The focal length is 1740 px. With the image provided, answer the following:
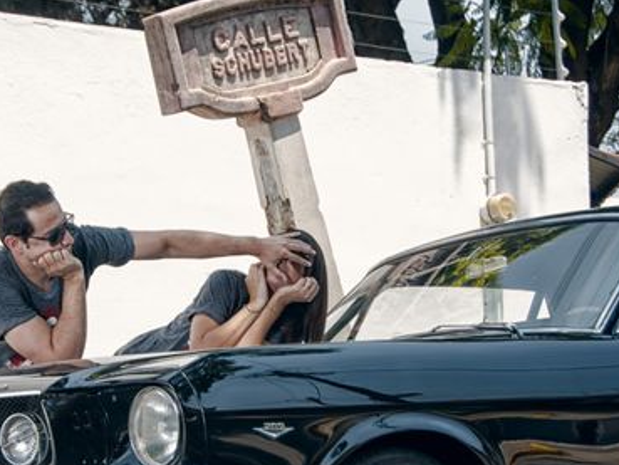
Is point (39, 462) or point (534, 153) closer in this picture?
point (39, 462)

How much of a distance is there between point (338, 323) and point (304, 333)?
0.37m

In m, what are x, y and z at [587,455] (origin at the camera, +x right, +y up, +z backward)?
(0.81, -0.65, -5.05)

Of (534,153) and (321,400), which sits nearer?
(321,400)

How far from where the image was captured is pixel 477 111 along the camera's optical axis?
468 inches

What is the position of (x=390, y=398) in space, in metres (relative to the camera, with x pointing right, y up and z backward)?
(0.22, -0.44, -4.64)

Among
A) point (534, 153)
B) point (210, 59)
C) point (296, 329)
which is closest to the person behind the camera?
point (296, 329)

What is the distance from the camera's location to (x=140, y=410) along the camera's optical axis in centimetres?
440

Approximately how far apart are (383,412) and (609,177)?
34.1 feet

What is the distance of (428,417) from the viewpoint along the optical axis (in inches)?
185

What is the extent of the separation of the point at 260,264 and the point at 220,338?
331mm

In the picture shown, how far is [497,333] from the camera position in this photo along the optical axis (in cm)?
532

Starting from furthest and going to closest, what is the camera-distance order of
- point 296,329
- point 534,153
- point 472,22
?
point 472,22
point 534,153
point 296,329

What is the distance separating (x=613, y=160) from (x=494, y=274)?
835cm

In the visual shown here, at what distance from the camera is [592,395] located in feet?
16.7

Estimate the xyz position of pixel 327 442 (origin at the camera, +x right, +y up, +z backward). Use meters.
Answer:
(0.05, -0.54, -4.49)

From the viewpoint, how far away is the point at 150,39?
27.1 ft

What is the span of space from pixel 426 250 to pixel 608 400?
4.42 ft

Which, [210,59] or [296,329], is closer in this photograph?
[296,329]

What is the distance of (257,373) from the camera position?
14.7 ft

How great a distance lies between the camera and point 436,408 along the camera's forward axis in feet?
15.5

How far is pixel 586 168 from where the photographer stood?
496 inches

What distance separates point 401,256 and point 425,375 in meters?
1.71
